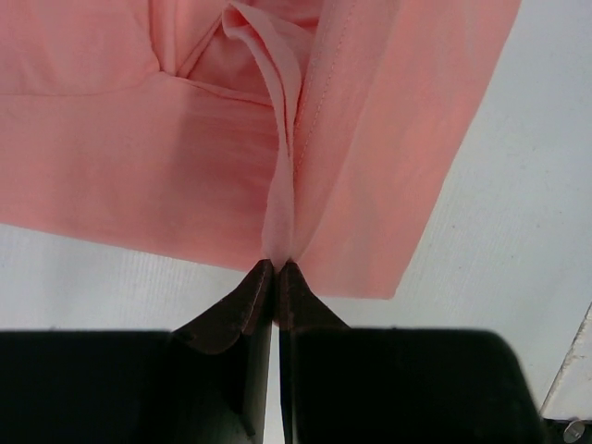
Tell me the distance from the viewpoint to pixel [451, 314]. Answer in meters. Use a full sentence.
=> From where the picture was taken, pixel [451, 314] is about 0.325 m away.
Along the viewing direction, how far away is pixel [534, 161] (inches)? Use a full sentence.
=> From the viewpoint of this photo, pixel [534, 161] is 11.8 in away.
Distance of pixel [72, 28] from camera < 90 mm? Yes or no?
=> no
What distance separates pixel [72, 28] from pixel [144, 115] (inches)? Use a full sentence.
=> From pixel [72, 28] to pixel [144, 115] it is 2.1 in.
